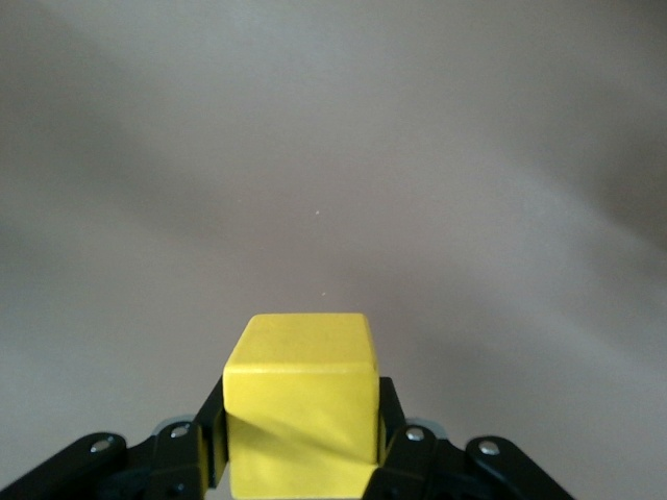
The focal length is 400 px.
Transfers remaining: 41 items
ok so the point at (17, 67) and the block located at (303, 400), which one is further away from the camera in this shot The point at (17, 67).
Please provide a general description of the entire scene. A yellow block with rounded edges is held between two black gripper fingers at the bottom of the view. Behind it is a plain grey surface with soft shadows and a few tiny pale specks.
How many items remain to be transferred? There are 41 items remaining to be transferred.
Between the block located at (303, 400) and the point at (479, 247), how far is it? 314 millimeters.
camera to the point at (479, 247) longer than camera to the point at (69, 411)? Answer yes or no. No.
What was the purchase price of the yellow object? The photo cannot show that.
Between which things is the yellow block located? Between the two black gripper fingers.
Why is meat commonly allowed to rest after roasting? Resting helps the meat retain its juices when it is carved.
